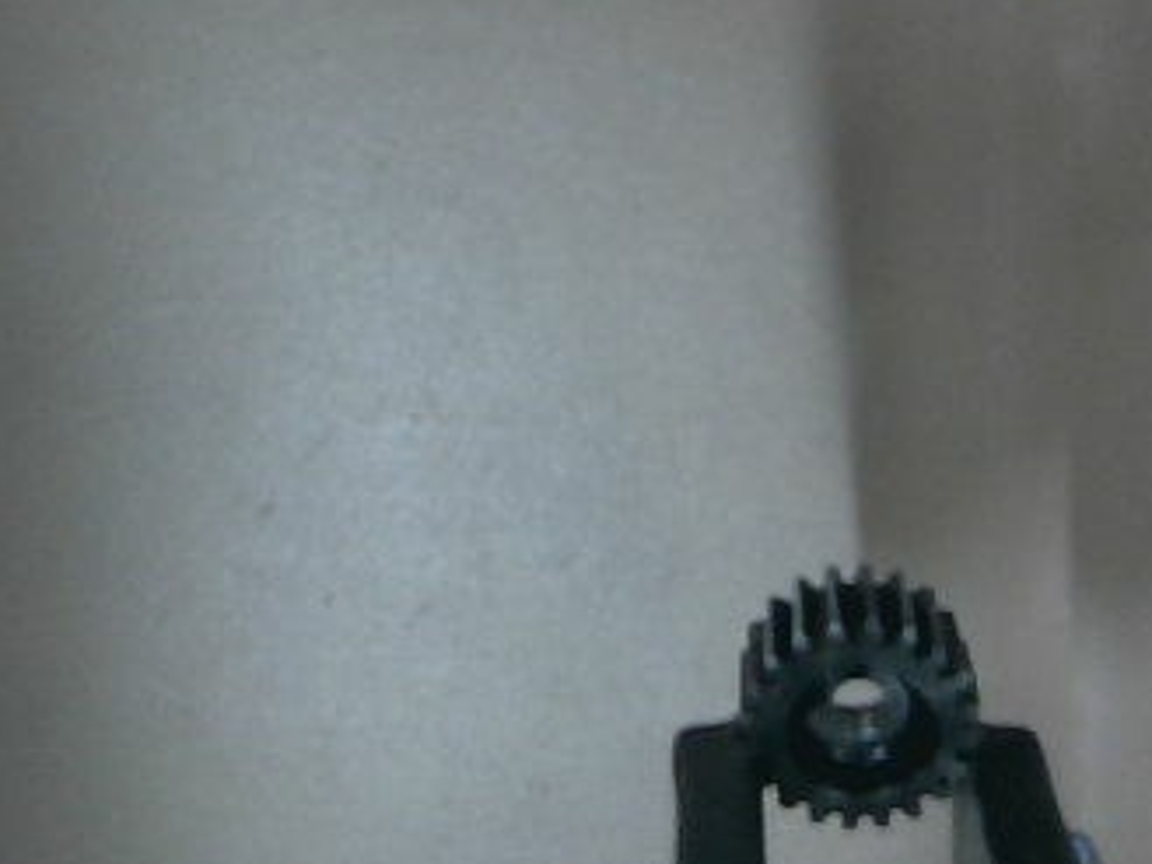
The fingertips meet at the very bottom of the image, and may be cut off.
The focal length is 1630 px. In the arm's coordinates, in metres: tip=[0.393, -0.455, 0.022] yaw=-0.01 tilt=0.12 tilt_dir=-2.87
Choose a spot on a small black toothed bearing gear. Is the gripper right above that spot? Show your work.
Small black toothed bearing gear: at (856, 718)
Where the gripper would land: (855, 830)
Gap right in the picture ≈ 0.001 m
Gap up in the picture ≈ 0.012 m
Picture right, in the arm's axes = (cos(yaw), sin(yaw)) = (cos(-0.01), sin(-0.01)) = (1.000, -0.010)
Picture up, in the arm's axes = (-sin(yaw), cos(yaw)) = (0.010, 1.000)
Move = gap right * picture right + gap up * picture up = 0.001 * (1.000, -0.010) + 0.012 * (0.010, 1.000) = (0.001, 0.012) m
New position = tip + move = (0.393, -0.455) + (0.001, 0.012) = (0.394, -0.443) m
Length of the move = sqrt(0.001^2 + 0.012^2) = 0.012 m
Lined up (within 0.02 m)? 0.012 < 0.02, so yes
